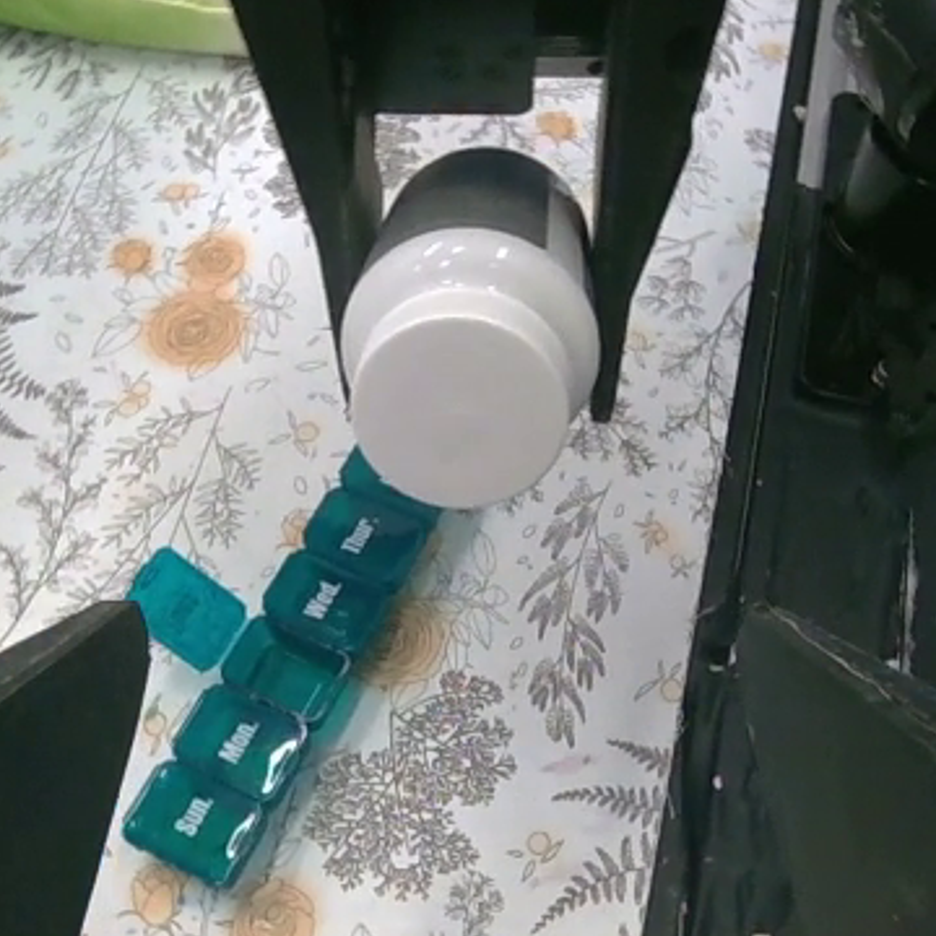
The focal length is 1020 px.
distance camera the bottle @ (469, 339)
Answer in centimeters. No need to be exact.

17

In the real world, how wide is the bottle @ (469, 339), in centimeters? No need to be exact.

5

